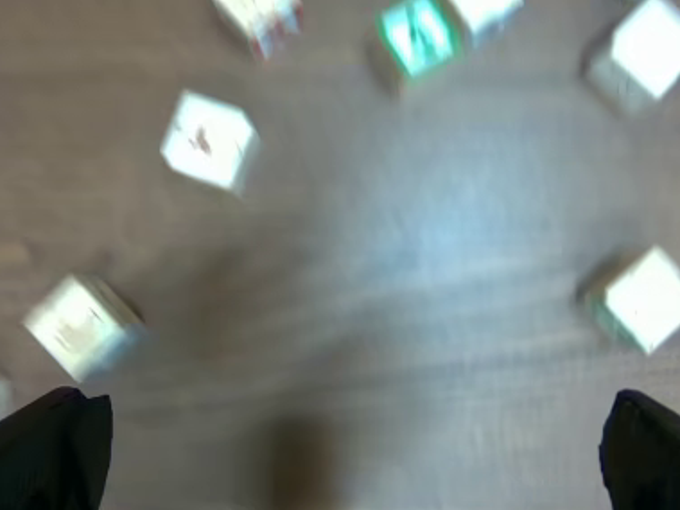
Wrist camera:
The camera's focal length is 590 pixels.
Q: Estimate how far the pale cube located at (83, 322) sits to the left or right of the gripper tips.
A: Roughly 0.106m left.
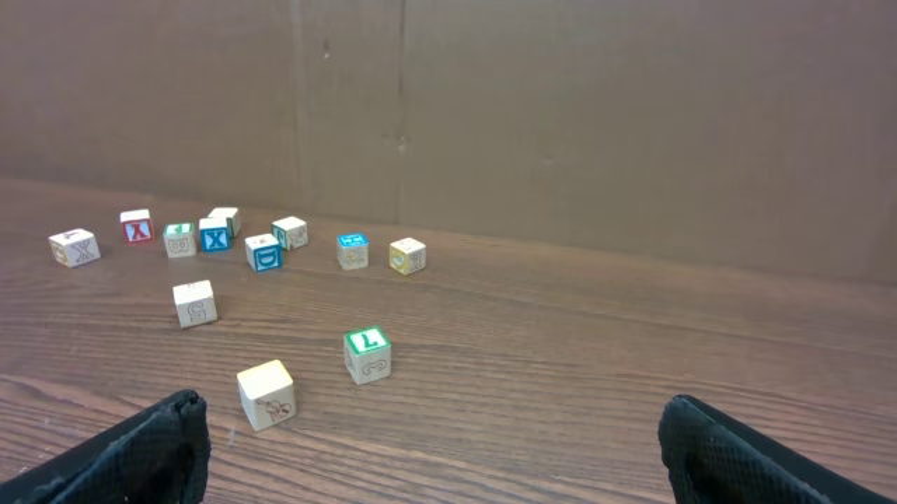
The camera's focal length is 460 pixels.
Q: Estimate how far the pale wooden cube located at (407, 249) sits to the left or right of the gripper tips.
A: Roughly 0.045m left.
